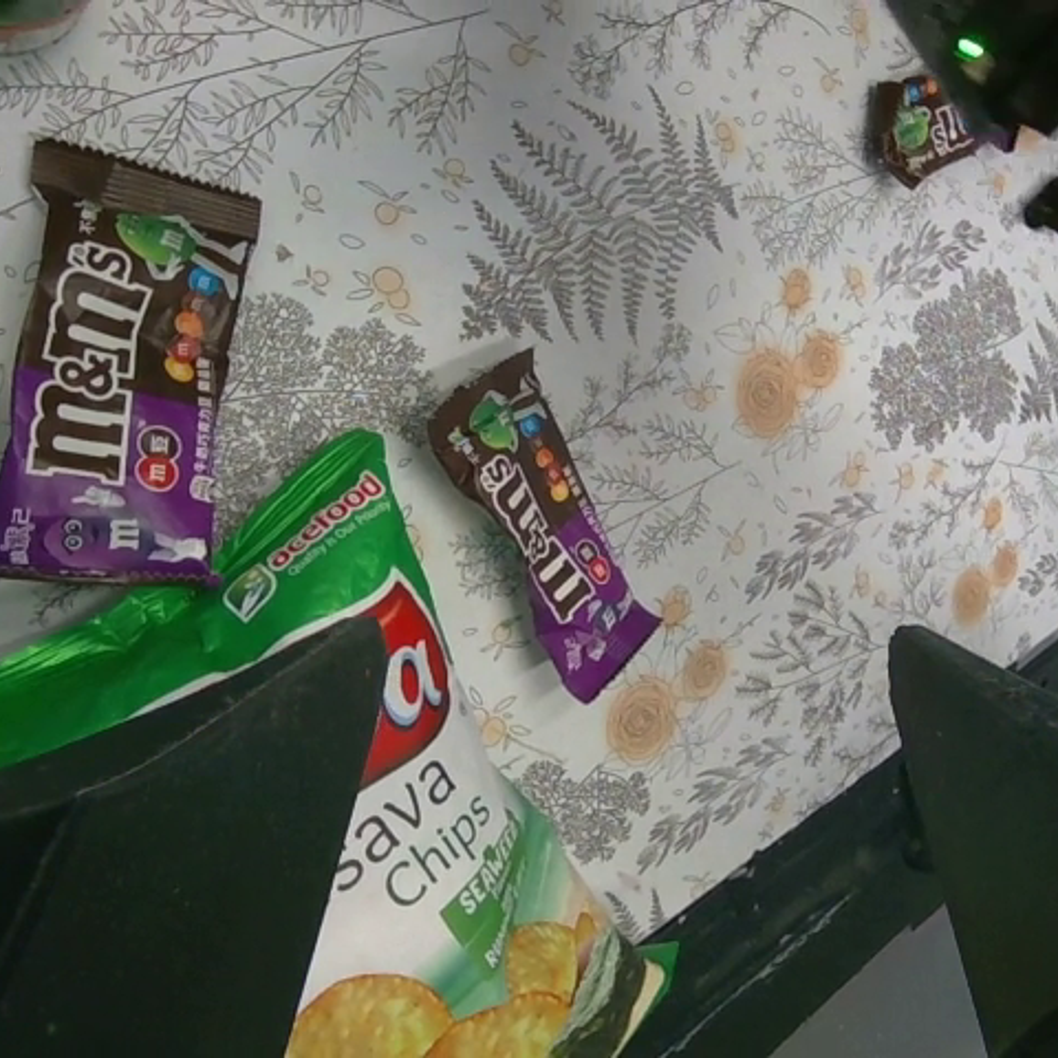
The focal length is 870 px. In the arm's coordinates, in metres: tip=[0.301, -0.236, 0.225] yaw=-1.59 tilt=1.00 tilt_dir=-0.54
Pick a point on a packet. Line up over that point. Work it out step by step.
Packet: at (102, 486)
Going straight down, the gripper lands at: (353, 571)
Error right in the picture ≈ -0.064 m
Error up in the picture ≈ 0.027 m
Picture right, in the arm's axes = (cos(yaw), sin(yaw)) = (cos(-1.59), sin(-1.59)) = (-0.019, -1.000)
Picture up, in the arm's axes = (-sin(yaw), cos(yaw)) = (1.000, -0.019)
Move = error right · picture right + error up · picture up = -0.064 · (-0.019, -1.000) + 0.027 · (1.000, -0.019) = (0.028, 0.063) m
Target = tip + move = (0.301, -0.236) + (0.028, 0.063) = (0.329, -0.173) m
Length of the move = √(0.028² + 0.063²) = 0.069 m
Lined up before the move (within 0.02 m)? 0.069 ≥ 0.02, so no
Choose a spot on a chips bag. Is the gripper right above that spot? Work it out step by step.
Chips bag: at (466, 942)
Going straight down, the gripper lands at: (353, 571)
Error right in the picture ≈ 0.024 m
Error up in the picture ≈ -0.115 m
Picture right, in the arm's axes = (cos(yaw), sin(yaw)) = (cos(-1.59), sin(-1.59)) = (-0.019, -1.000)
Picture up, in the arm's axes = (-sin(yaw), cos(yaw)) = (1.000, -0.019)
Move = error right · picture right + error up · picture up = 0.024 · (-0.019, -1.000) + (-0.115) · (1.000, -0.019) = (-0.115, -0.022) m
Target = tip + move = (0.301, -0.236) + (-0.115, -0.022) = (0.186, -0.258) m
Length of the move = √((-0.115)² + (-0.022)²) = 0.117 m
Lined up (within 0.02 m)? 0.117 ≥ 0.02, so no
